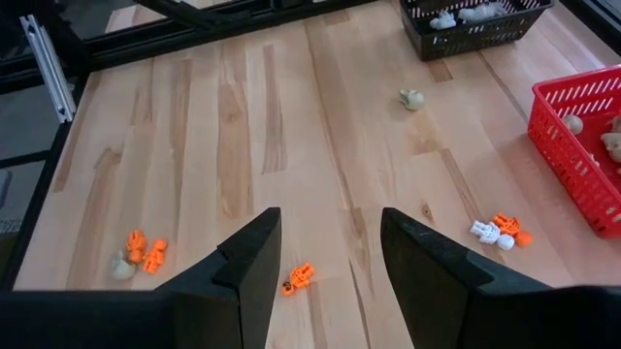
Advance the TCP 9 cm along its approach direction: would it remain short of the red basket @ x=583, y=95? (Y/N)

Y

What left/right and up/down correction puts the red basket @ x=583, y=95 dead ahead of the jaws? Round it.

Correction is 26 cm to the right and 2 cm up.

